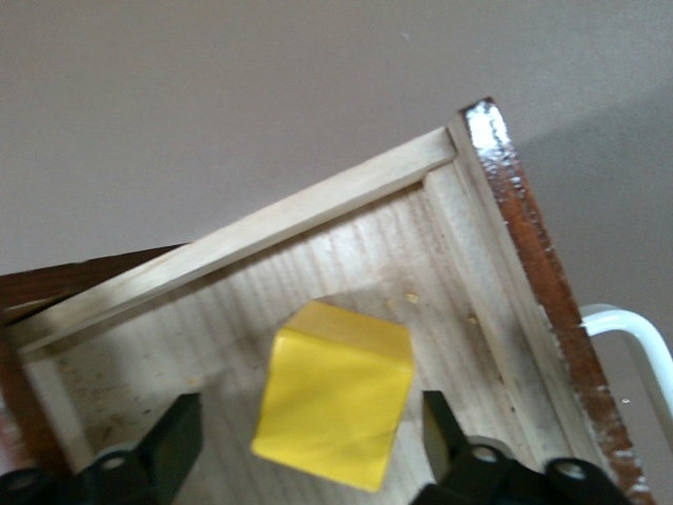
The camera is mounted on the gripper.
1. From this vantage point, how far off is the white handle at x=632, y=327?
0.141 meters from the camera.
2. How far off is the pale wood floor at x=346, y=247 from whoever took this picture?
It's roughly 0.177 meters from the lens.
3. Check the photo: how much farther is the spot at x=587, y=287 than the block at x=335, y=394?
It's 0.135 meters farther away.
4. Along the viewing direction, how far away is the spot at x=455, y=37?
It's 0.268 meters away.
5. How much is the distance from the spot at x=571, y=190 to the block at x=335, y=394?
Best guess: 0.219 meters.
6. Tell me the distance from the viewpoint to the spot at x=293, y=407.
Depth: 0.139 meters.
